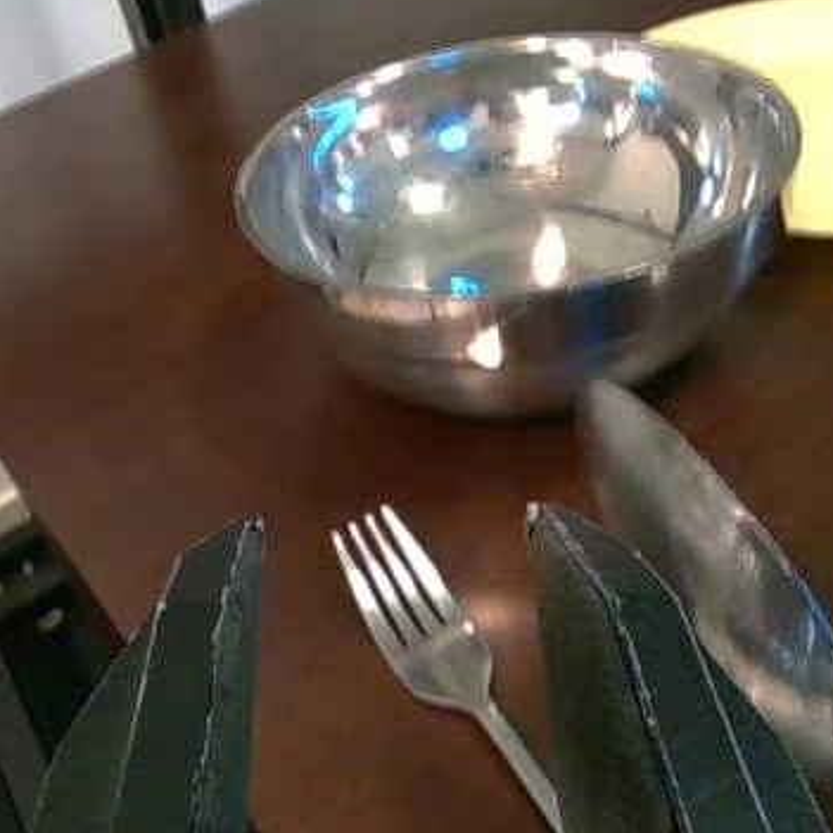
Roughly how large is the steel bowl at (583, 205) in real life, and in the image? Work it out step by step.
Physical size ≈ 14.2 cm
Edge pixels: (300, 285), (798, 145)
Size in the image = √((798 - 300)² + (285 - 145)²) = 517 px
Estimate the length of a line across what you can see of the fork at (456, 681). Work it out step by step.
Physical size ≈ 2.0 cm
Edge pixels: (426, 702), (493, 657)
Size in the image = √((493 - 426)² + (702 - 657)²) = 81 px
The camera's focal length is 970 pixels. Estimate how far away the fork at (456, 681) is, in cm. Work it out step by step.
Distance = focal length × physical size / size in the image = 970 × 2.0 / 81 = 24.0 cm
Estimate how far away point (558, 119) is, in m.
0.33
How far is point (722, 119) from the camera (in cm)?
29.3
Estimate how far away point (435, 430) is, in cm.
30.2
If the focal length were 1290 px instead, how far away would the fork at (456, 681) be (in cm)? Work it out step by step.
Distance = focal length × physical size / size in the image = 1290 × 2.0 / 81 = 31.9 cm
